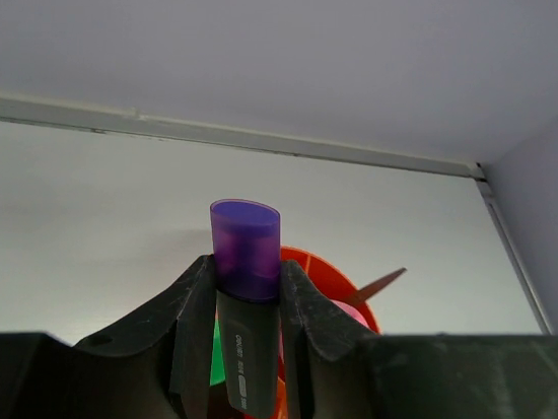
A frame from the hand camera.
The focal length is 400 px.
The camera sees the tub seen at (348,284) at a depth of 29.2 centimetres.
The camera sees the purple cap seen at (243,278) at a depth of 13.5 centimetres.
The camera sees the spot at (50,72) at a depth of 36.9 centimetres.
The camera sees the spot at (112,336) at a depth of 7.4 centimetres.
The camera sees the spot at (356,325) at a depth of 8.3 centimetres.
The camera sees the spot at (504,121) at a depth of 56.4 centimetres.
